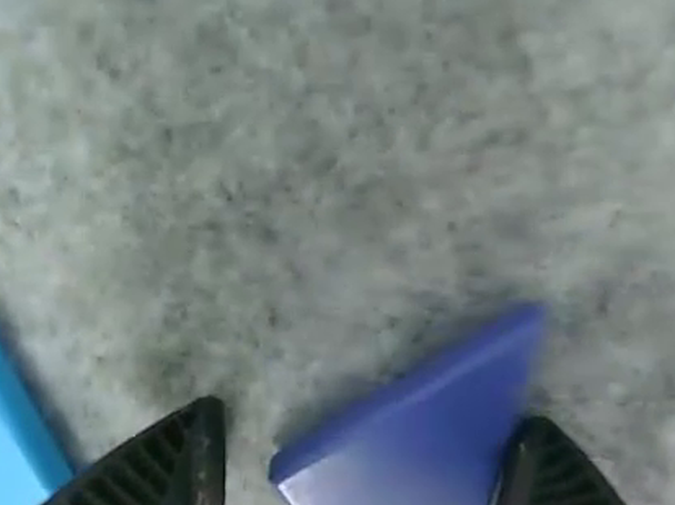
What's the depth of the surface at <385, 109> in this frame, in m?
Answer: Maybe 0.097m.
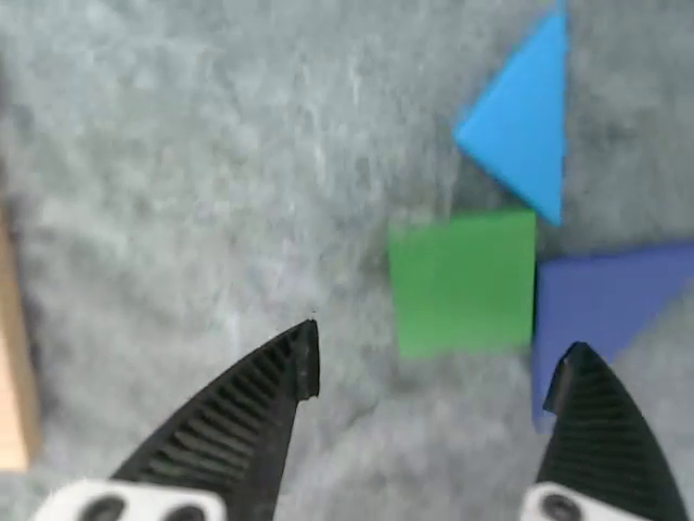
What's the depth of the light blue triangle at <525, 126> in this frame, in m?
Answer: Maybe 0.116m.
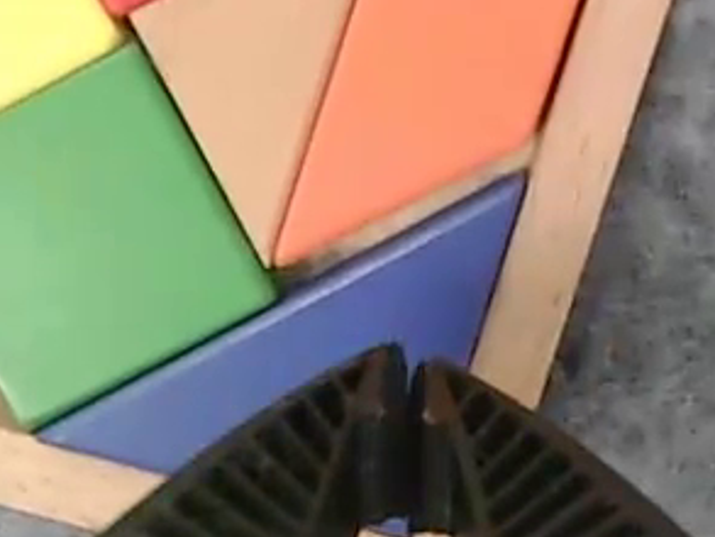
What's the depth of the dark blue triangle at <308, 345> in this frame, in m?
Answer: Maybe 0.142m.
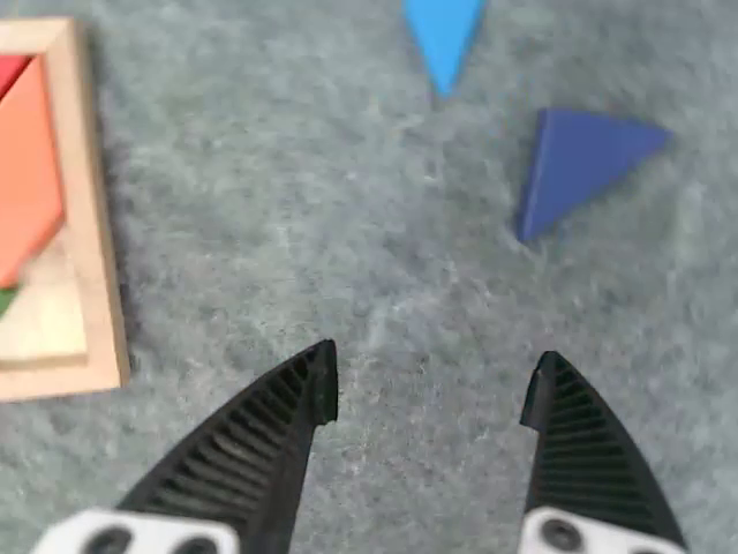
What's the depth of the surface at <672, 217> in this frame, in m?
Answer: Maybe 0.197m.
